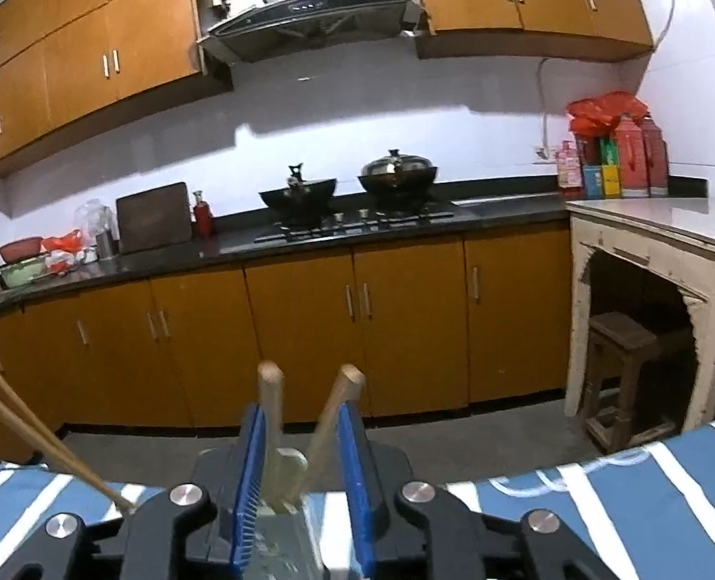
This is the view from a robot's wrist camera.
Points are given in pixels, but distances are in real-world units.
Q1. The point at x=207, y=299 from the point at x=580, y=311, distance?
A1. The distance is about 1.337 m.

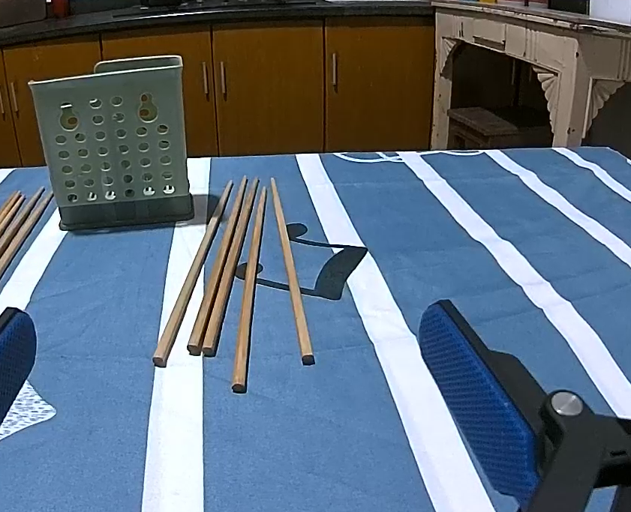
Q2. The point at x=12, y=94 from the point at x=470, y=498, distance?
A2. The distance is about 1.730 m.

